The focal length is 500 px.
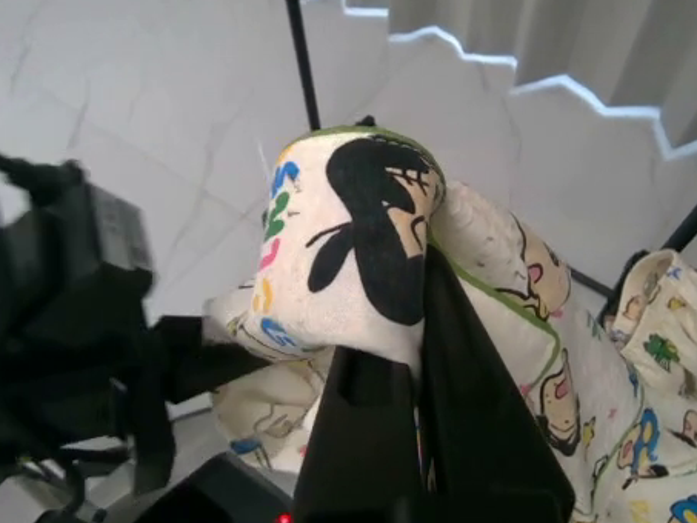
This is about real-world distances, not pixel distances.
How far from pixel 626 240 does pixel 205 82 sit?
1.181 meters

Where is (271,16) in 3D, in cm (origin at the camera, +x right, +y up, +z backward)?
(-24.3, 77.0, -156.2)

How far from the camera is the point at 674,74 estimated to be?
1.124 metres

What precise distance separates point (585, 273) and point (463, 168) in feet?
1.226

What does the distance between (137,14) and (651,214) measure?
1625mm

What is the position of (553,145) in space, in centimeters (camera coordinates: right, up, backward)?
(50.1, 28.6, -121.6)

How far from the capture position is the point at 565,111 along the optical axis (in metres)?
1.272

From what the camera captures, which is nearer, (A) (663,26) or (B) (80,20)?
(A) (663,26)

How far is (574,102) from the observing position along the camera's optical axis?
1.284m

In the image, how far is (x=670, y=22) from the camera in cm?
104.5

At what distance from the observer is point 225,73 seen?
1.450m

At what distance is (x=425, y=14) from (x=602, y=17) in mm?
493

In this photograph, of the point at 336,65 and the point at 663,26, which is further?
the point at 336,65

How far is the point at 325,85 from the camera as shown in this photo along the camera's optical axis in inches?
55.28

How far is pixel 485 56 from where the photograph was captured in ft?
4.565

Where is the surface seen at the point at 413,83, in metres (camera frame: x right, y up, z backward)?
(0.176, 0.493, -1.379)

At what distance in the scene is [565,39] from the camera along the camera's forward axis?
1220 millimetres

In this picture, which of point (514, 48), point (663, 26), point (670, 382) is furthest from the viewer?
point (514, 48)

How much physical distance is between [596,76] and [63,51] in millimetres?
1574

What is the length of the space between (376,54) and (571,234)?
77.7cm

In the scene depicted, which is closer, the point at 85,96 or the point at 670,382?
the point at 670,382

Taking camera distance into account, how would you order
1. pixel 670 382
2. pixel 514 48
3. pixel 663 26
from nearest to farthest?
1. pixel 670 382
2. pixel 663 26
3. pixel 514 48

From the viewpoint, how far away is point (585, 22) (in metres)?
1.172
